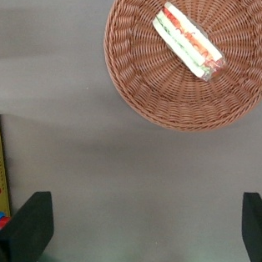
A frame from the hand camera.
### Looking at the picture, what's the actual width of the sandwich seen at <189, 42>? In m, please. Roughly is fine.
0.05 m

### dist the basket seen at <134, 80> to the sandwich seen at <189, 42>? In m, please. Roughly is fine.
0.14 m

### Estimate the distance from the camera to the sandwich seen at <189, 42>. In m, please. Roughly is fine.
0.48 m

